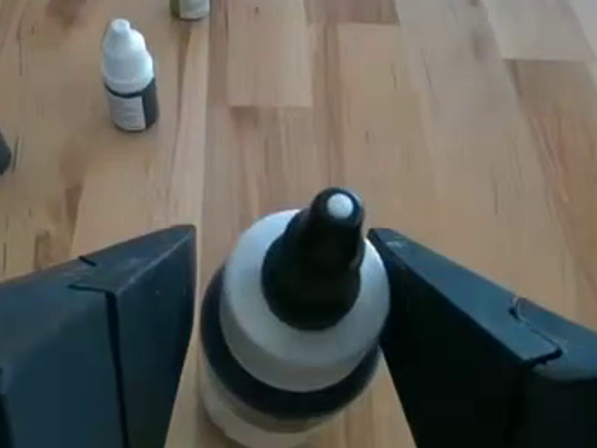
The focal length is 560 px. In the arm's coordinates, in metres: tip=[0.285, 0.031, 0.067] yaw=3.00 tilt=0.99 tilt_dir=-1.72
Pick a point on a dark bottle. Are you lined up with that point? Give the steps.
Dark bottle: at (298, 300)
Where the gripper would land if lowered vertically: (269, 362)
Offset right in the image ≈ -0.001 m
Offset up in the image ≈ -0.018 m, ignoring height (the point only appears above the landing spot because of the viewpoint)
Image right, in the arm's axes = (cos(yaw), sin(yaw)) = (cos(3.00), sin(3.00)) = (-0.990, 0.141)
Image up, in the arm's axes = (-sin(yaw), cos(yaw)) = (-0.141, -0.990)
Move = offset right · image right + offset up · image up = -0.001 · (-0.990, 0.141) + (-0.018) · (-0.141, -0.990) = (0.004, 0.018) m
Goal = tip + move = (0.285, 0.031) + (0.004, 0.018) = (0.289, 0.049) m
Distance to move = √(0.004² + 0.018²) = 0.018 m
Lined up (within 0.02 m)? 0.018 < 0.02, so yes
